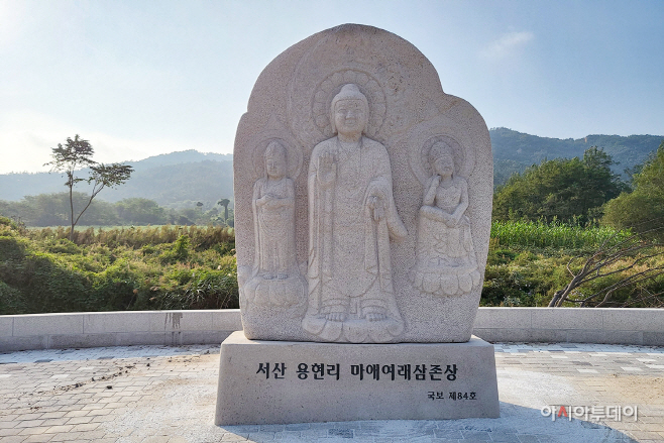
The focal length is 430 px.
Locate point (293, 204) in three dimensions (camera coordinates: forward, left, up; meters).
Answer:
(4.16, 0.37, 0.17)

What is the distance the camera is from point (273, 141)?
423 centimetres

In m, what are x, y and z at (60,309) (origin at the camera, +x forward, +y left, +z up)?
(8.47, 5.33, -1.72)

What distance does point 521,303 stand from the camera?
931 cm

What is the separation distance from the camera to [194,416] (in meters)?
4.04

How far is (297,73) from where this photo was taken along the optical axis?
4191 millimetres

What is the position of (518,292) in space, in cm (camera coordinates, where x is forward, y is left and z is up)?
(991, -427, -162)

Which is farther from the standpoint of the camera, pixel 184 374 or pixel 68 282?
pixel 68 282

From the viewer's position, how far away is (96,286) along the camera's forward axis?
8.68 meters

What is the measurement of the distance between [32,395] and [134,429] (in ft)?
5.83

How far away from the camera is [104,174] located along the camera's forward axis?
63.6ft

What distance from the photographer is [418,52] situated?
423 centimetres

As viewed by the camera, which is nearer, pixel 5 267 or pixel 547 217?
pixel 5 267

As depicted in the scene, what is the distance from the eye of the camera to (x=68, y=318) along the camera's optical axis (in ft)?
21.2

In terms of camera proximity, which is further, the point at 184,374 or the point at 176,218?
the point at 176,218

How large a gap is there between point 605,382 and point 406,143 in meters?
3.70

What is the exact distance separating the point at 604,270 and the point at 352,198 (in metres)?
9.00

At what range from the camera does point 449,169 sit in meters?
4.12

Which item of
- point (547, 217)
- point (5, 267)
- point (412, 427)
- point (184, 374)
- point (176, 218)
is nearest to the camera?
point (412, 427)

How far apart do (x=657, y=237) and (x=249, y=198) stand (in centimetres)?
1646

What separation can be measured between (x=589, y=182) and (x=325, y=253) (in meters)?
30.7

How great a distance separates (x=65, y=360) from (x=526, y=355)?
6421 mm

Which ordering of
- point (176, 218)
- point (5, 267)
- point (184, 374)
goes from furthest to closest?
point (176, 218) > point (5, 267) > point (184, 374)
